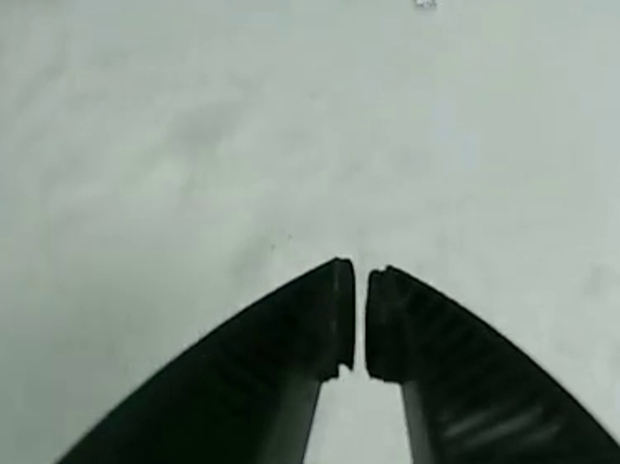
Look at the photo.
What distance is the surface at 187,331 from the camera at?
25.7 cm

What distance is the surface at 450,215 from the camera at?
28.5 cm

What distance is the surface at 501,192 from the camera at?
29.1 cm

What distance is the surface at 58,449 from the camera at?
23.7 cm

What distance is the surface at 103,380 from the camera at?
24.7 cm

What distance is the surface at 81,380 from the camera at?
24.7 cm

